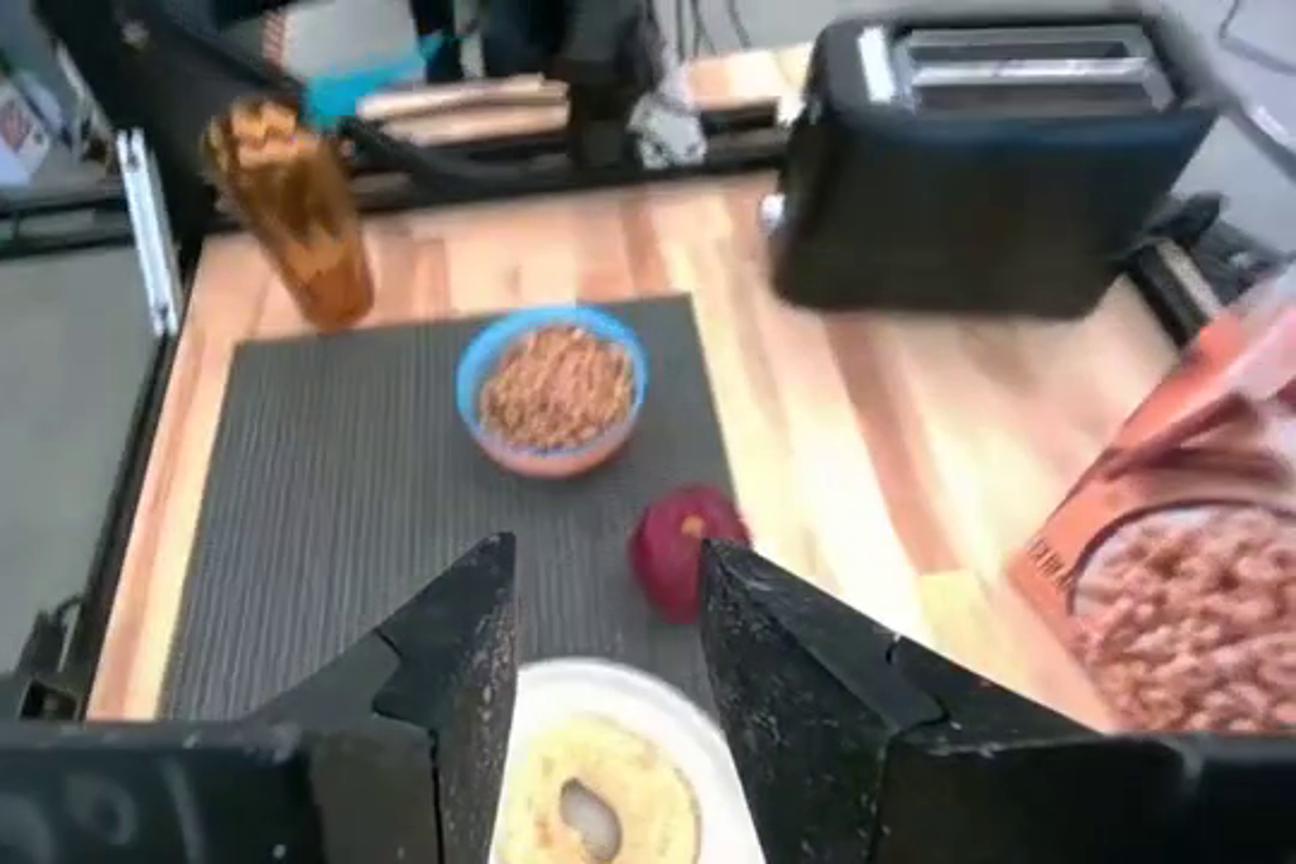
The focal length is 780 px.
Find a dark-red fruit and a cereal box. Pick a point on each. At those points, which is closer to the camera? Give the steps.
Dark-red fruit: pixel (690, 514), depth ≈ 42.0 cm
Cereal box: pixel (1155, 567), depth ≈ 37.6 cm
Compare the depths: 37.6 < 42.0
Answer: cereal box
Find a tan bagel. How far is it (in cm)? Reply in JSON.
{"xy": [589, 752], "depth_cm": 41.1}
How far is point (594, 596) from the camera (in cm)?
48.1
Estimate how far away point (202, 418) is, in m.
0.597
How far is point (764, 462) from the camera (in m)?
0.526
